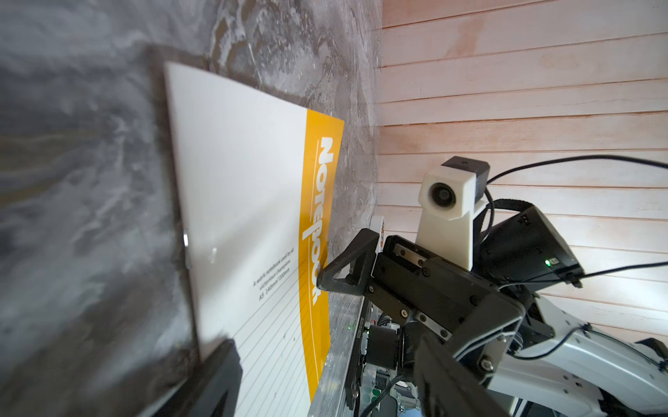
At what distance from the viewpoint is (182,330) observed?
75 mm

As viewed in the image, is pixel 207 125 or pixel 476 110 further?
pixel 476 110

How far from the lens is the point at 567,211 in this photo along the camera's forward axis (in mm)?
536

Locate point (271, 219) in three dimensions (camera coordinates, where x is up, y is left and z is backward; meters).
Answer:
(-0.003, 0.029, -0.120)

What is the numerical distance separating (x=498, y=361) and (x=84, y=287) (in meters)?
0.21

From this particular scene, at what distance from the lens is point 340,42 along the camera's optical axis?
0.21m

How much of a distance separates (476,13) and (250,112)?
56.3cm

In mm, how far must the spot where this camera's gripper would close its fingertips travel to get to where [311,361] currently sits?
120

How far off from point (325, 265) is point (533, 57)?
1.834 feet

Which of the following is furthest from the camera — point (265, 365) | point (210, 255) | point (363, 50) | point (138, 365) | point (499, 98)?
point (499, 98)

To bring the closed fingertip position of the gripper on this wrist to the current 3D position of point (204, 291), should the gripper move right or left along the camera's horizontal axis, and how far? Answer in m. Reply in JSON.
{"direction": "left", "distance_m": 0.044}

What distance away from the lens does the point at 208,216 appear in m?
0.08

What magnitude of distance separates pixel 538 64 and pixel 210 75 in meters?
0.62

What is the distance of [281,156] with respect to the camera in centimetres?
12.4

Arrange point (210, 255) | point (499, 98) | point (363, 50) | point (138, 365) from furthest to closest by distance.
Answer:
point (499, 98) → point (363, 50) → point (210, 255) → point (138, 365)

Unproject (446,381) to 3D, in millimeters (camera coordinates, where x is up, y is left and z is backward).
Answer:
(-48, -37, -72)

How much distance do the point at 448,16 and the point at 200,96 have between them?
0.57m

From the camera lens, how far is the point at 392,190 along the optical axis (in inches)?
24.76

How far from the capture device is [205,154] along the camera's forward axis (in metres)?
0.08

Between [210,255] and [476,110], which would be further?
[476,110]

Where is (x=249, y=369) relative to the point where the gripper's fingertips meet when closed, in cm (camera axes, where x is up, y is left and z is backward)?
(-2.0, 3.8, -1.7)

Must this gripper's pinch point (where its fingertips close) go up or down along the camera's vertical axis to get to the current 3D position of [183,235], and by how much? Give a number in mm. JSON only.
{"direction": "up", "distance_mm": 44}

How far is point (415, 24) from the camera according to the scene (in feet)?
1.55

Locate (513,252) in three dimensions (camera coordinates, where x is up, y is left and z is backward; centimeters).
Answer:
(-3.4, -17.3, -21.8)

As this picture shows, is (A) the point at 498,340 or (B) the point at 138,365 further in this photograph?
(A) the point at 498,340

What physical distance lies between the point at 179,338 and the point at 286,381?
0.10 m

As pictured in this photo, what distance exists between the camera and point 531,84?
0.46m
